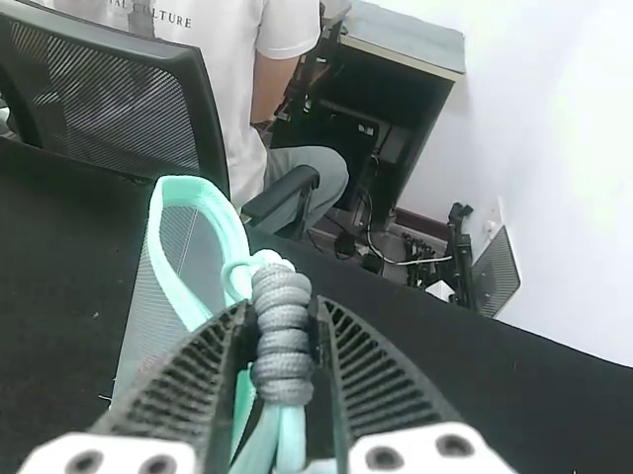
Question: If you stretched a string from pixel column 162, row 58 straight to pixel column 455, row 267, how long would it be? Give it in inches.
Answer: 37.9

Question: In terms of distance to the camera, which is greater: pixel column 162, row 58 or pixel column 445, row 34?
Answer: pixel column 445, row 34

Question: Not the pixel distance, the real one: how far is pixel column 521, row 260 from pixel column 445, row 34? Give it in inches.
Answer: 27.7

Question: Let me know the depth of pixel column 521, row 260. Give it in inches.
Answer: 38.9

